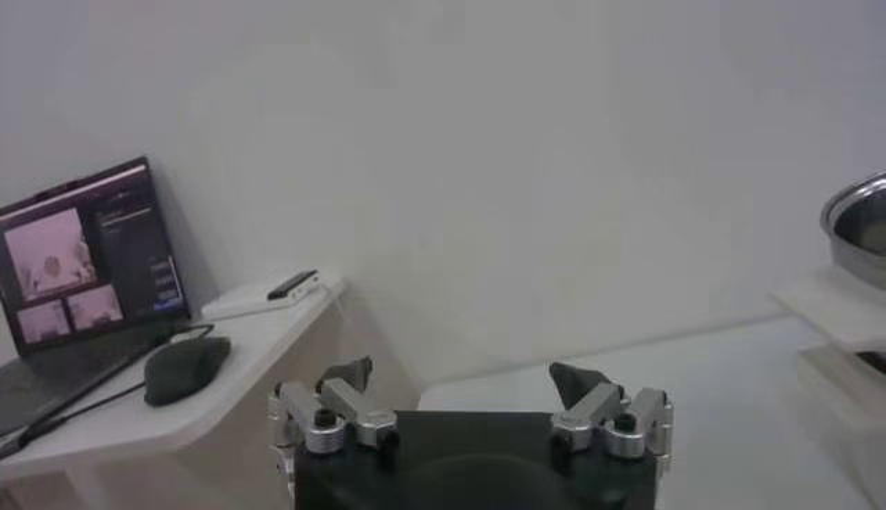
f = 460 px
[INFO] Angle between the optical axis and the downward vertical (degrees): 73
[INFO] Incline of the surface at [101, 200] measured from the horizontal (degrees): 78
